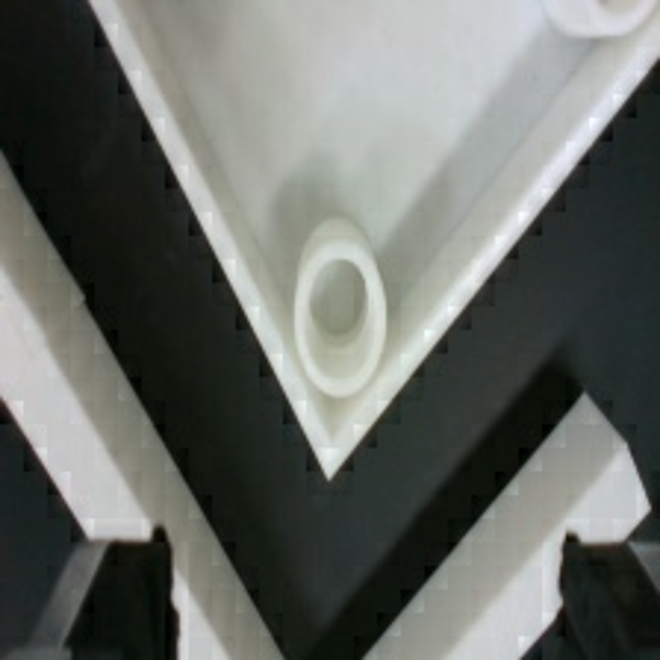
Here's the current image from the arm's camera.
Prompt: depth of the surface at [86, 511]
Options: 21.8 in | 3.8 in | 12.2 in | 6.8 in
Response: 6.8 in

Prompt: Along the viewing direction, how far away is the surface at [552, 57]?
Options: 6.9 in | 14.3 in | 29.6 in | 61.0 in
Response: 6.9 in

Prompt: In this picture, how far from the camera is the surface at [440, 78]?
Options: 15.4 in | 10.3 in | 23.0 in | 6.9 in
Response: 6.9 in

